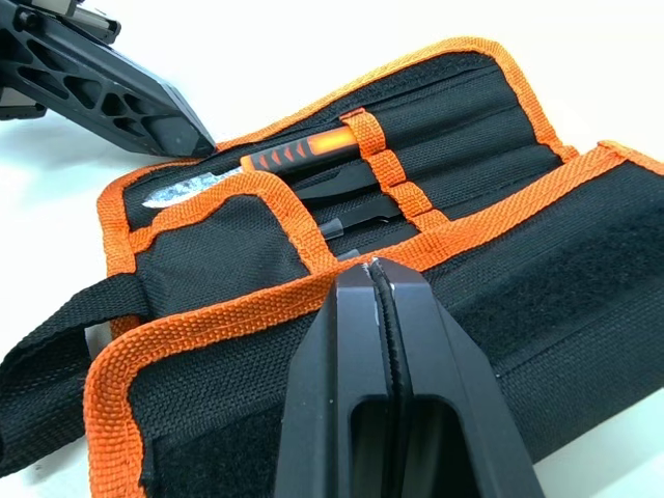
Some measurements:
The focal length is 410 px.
In this image, the depth of the spot at (104, 263) is roughly 13 centimeters.
Seen from the camera, the spot at (84, 212) lies at a depth of 15 centimeters.
distance from the spot at (104, 263) to the spot at (551, 437) is roughly 14 centimeters
As for the spot at (166, 287) and the spot at (551, 437), the farther away is the spot at (166, 287).
The spot at (181, 385) sits 10 centimeters from the camera.
